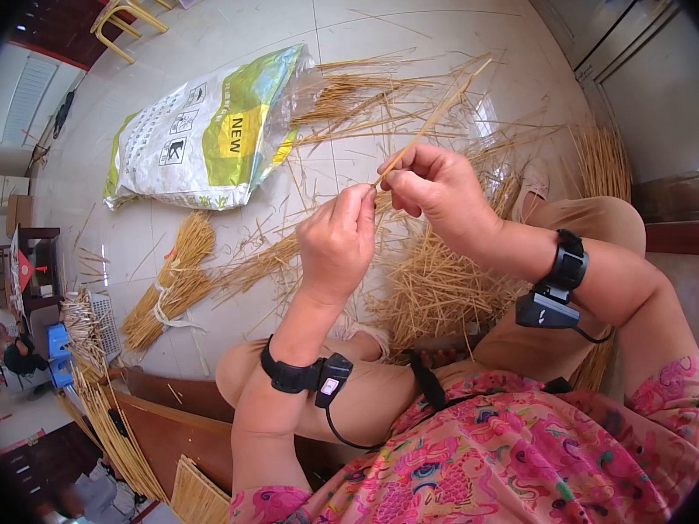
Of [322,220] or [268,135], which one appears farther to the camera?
[268,135]

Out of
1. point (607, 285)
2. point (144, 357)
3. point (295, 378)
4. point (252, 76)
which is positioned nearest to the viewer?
point (607, 285)

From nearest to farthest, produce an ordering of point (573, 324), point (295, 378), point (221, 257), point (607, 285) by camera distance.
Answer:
point (607, 285) < point (573, 324) < point (295, 378) < point (221, 257)

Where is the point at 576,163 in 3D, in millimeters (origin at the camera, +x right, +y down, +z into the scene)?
(657, -281, 530)

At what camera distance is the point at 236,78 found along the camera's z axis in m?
0.623

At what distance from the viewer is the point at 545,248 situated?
0.191m

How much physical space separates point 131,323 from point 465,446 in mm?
1241

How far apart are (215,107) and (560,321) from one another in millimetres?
969

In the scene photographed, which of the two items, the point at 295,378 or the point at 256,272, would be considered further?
the point at 256,272

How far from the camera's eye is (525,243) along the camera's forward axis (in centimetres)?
19.7

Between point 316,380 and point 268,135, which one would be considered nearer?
point 316,380

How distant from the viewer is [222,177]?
2.231 ft

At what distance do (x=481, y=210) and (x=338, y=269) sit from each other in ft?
0.456

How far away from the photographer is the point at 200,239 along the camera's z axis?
2.421 ft

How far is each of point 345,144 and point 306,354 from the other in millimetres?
601

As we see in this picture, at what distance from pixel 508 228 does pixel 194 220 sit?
2.677 ft

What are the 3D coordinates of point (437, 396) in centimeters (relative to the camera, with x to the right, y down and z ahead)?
(12.9, 20.0, 34.6)

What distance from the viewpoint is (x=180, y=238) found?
2.473ft

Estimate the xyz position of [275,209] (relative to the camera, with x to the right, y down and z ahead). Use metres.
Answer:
(-0.217, -0.152, 0.752)

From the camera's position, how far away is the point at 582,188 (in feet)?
1.737

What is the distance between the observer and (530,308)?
20.7 cm

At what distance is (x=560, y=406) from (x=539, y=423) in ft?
0.106

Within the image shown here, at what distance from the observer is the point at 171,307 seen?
75.9 cm
